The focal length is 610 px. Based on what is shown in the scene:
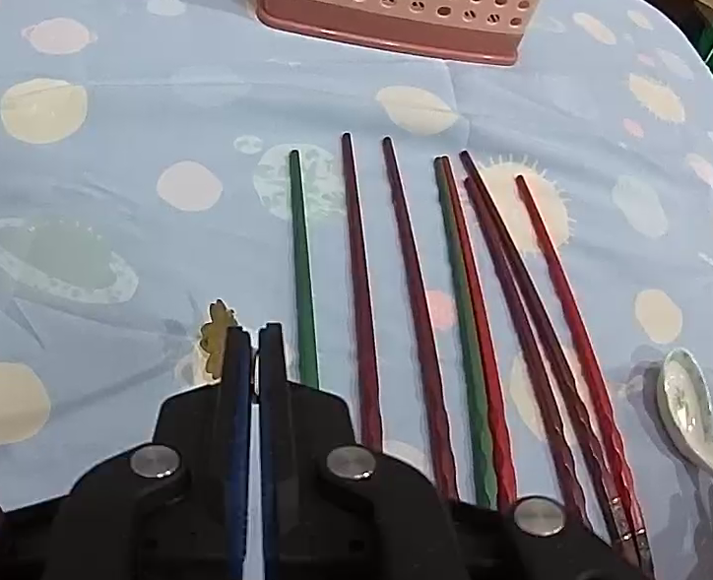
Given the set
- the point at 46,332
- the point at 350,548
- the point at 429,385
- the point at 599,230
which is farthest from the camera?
the point at 599,230

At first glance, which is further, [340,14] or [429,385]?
[340,14]

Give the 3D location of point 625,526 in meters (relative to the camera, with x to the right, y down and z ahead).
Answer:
(0.123, 0.109, 0.239)

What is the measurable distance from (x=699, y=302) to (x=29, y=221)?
1.194ft

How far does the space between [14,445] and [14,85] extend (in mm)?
188

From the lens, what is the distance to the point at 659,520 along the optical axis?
0.25 m

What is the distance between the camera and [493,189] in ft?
1.06

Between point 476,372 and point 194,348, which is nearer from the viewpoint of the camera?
point 194,348

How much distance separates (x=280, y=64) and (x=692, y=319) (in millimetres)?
286

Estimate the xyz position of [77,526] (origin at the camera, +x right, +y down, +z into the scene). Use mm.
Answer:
(-32, 30, 65)

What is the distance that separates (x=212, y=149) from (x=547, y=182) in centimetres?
19.0

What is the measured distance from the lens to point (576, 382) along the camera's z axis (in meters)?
0.27

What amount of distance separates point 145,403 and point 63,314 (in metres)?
0.05

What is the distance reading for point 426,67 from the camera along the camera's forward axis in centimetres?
36.4

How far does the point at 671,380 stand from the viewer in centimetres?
28.6

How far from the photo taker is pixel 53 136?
0.25 meters

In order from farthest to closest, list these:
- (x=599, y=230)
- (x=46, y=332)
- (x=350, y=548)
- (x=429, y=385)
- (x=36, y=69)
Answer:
(x=599, y=230)
(x=36, y=69)
(x=429, y=385)
(x=46, y=332)
(x=350, y=548)

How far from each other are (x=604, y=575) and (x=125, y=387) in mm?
185

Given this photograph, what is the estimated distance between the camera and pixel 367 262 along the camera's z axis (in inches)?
10.77

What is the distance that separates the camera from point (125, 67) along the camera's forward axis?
0.953 feet

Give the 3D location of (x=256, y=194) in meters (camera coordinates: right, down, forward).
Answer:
(-0.046, -0.044, 0.274)

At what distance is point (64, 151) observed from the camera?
0.25m

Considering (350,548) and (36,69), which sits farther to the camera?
(36,69)
